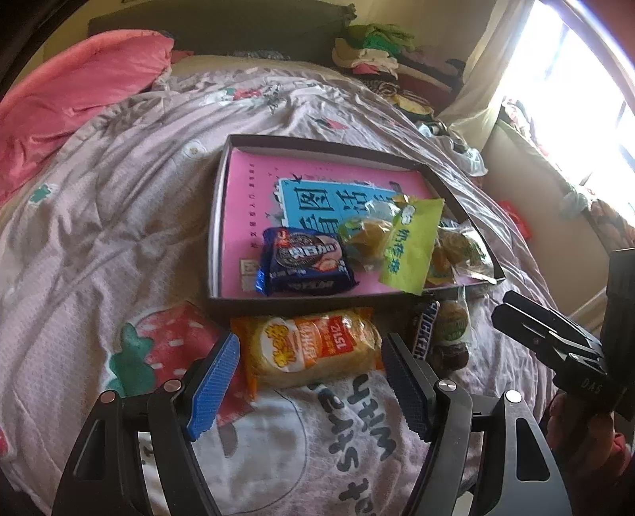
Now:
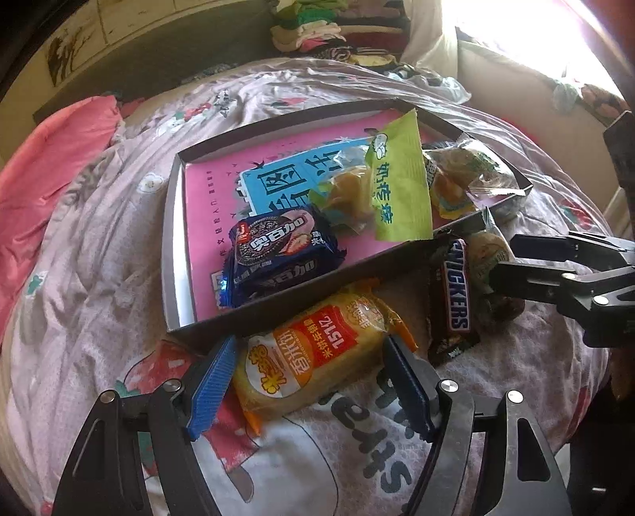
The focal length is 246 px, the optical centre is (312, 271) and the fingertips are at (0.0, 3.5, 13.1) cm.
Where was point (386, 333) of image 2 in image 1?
[374, 350]
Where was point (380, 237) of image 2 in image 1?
[382, 280]
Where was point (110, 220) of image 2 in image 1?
[146, 167]
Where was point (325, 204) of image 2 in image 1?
[348, 239]
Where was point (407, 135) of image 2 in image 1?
[431, 217]
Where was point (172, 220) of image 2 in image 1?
[217, 198]
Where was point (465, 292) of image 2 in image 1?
[428, 339]
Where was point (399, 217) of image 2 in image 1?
[403, 273]
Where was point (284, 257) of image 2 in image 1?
[316, 272]
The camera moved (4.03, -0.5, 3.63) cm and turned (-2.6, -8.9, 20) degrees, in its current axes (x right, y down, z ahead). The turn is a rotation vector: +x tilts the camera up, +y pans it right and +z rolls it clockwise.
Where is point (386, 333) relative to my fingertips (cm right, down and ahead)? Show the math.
Match in image 1: (374, 350)
Lens distortion: small
With the camera's turn undone = (374, 350) rotated by (2.6, 8.9, -20) degrees = (438, 309)
Shift in x = 438 − 386 = 52 px
Pixels from centre = 438 − 312 = 126 px
Depth = (focal length × move right − pixels from centre × move ahead) / shift = (246 × 4.03 − 126 × 3.63) / 52 = (991.38 − 457.38) / 52 = 534 / 52 = 10.3 cm
Right of the camera = (x − centre x) × depth / focal length = (386 − 312) × 10.3 / 246 = 3.1 cm
Down from the camera = (y − centre y) × depth / focal length = (333 − 271) × 10.3 / 246 = 2.6 cm
Offset = (right, down, depth) − fingertips = (3.1, 2.6, 10.3) − (0.0, 3.5, 13.1) = (3.1, -0.9, -2.8) cm
Would the fingertips close on that exact spot? maybe
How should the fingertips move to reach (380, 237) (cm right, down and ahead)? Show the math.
Match in image 1: (382, 280)
Lens distortion: small
With the camera's turn undone = (382, 280) rotated by (2.6, 8.9, -20) degrees = (422, 236)
Shift in x = 422 − 380 = 42 px
Pixels from centre = 422 − 312 = 110 px
Depth = (focal length × move right − pixels from centre × move ahead) / shift = (246 × 4.03 − 110 × 3.63) / 42 = (991.38 − 399.3) / 42 = 592.08 / 42 = 14.1 cm
Right of the camera = (x − centre x) × depth / focal length = (380 − 312) × 14.1 / 246 = 3.9 cm
Down from the camera = (y − centre y) × depth / focal length = (237 − 271) × 14.1 / 246 = -1.9 cm
Offset = (right, down, depth) − fingertips = (3.9, -1.9, 14.1) − (0.0, 3.5, 13.1) = (3.9, -5.4, 1.0) cm
Would the fingertips close on that exact spot? no
